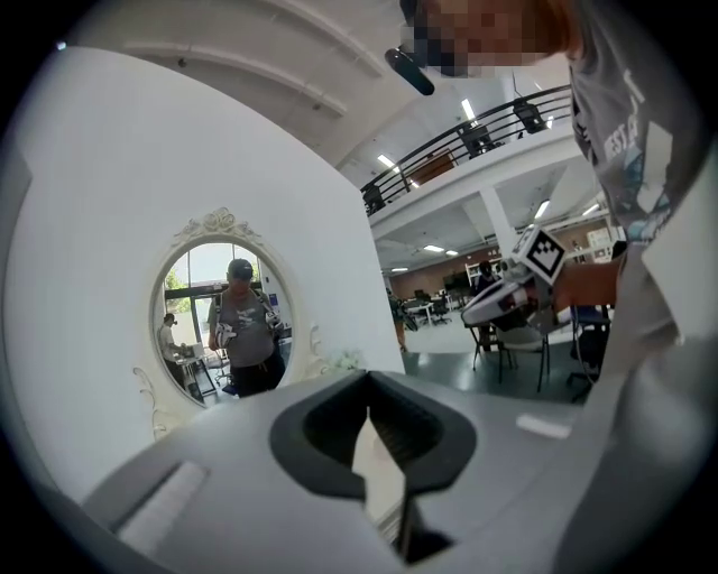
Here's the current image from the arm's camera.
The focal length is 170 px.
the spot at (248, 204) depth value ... 53.0 centimetres.
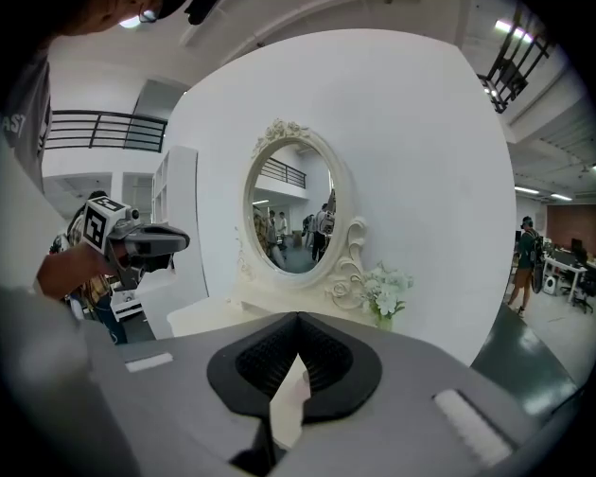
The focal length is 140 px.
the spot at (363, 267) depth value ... 43.0 centimetres.
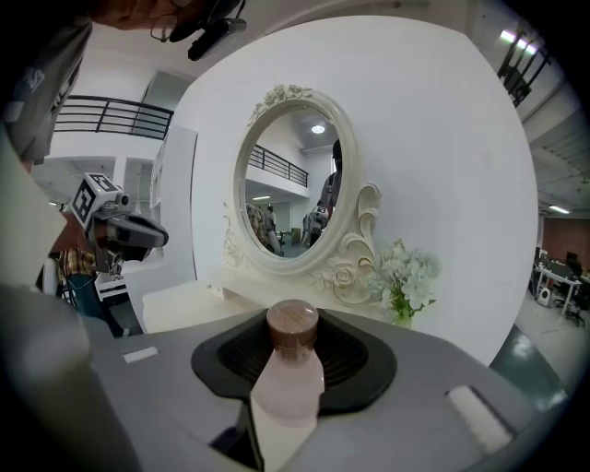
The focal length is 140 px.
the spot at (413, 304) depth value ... 17.2 centimetres.
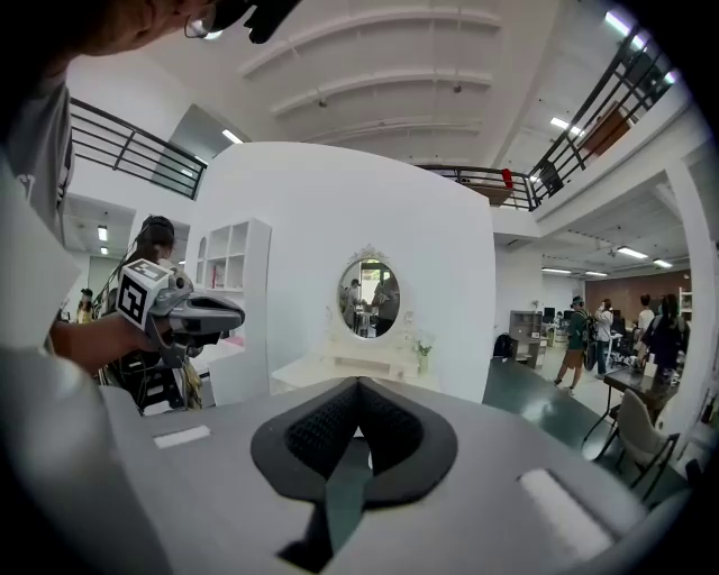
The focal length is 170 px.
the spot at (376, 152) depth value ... 418.6 centimetres.
